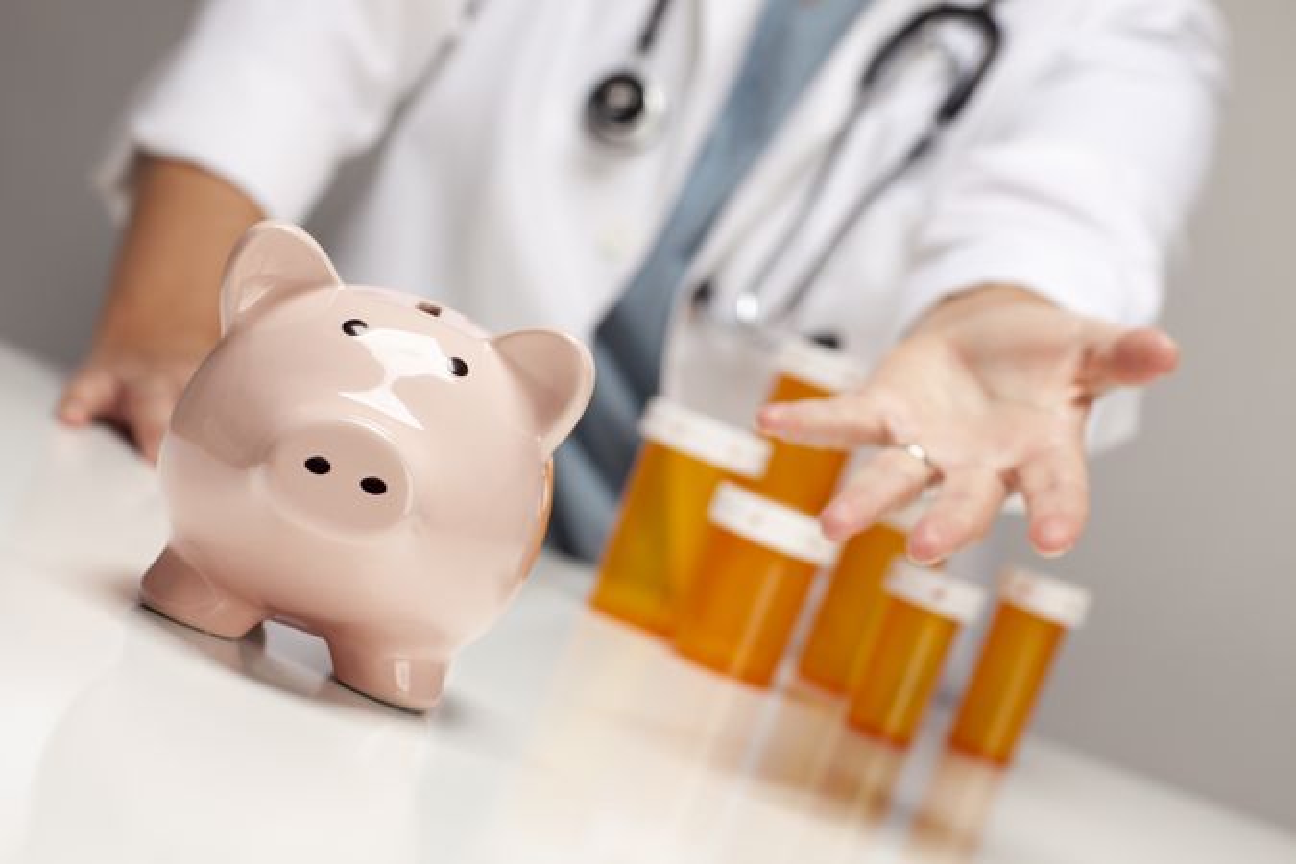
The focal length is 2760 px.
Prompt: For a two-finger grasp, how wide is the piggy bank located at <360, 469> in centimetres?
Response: 10.3 cm.

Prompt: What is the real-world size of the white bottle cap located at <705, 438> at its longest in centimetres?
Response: 5.1 cm.

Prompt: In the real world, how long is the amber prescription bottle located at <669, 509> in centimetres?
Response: 8.6 cm.

